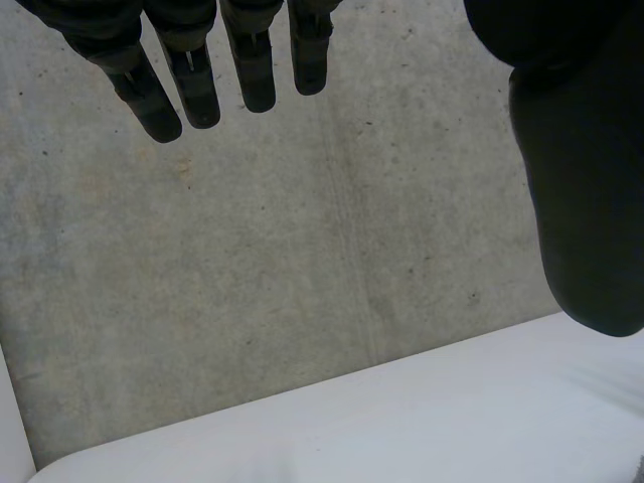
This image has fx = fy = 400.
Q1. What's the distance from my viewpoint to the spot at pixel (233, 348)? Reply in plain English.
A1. The z-distance from the camera to the spot at pixel (233, 348) is 26.2 inches.

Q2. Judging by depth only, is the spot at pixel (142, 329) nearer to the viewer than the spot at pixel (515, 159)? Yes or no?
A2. Yes.

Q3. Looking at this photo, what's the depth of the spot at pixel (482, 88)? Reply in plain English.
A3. In this image, the depth of the spot at pixel (482, 88) is roughly 28.8 inches.

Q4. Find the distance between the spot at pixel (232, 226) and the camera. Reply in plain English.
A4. The scene depth at the spot at pixel (232, 226) is 25.9 inches.

